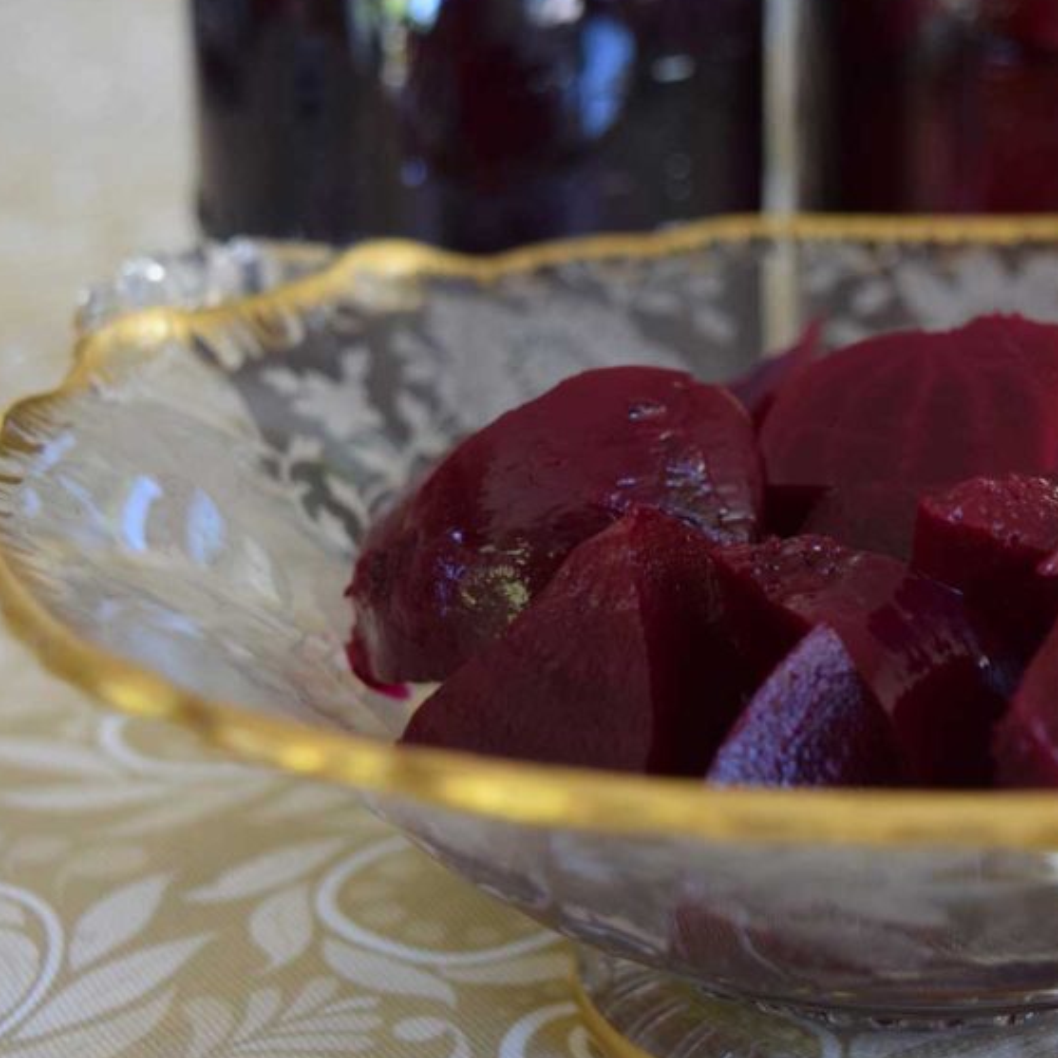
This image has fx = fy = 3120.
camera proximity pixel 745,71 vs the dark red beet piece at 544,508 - The dark red beet piece at 544,508.
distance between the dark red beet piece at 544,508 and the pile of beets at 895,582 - 5.1 centimeters.
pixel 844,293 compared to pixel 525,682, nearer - Pixel 525,682.
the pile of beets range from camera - 31.3 centimeters.
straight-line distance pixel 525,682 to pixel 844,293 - 15.8 centimeters.
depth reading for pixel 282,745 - 27.8 centimeters.
